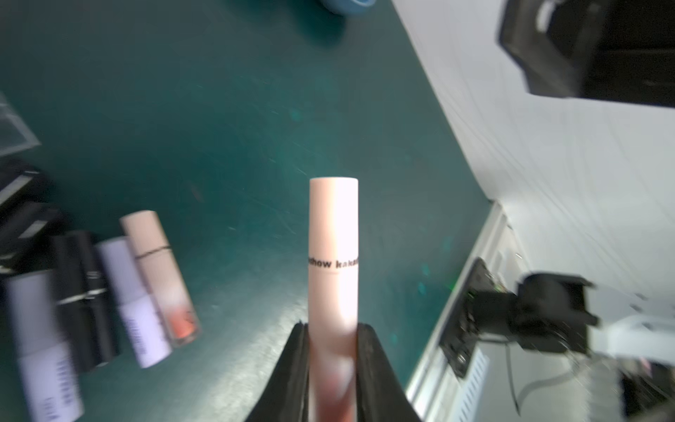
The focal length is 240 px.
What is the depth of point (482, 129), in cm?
52.6
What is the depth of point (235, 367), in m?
0.193
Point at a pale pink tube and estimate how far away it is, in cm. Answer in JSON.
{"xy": [334, 192], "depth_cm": 8.0}
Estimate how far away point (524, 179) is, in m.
0.518
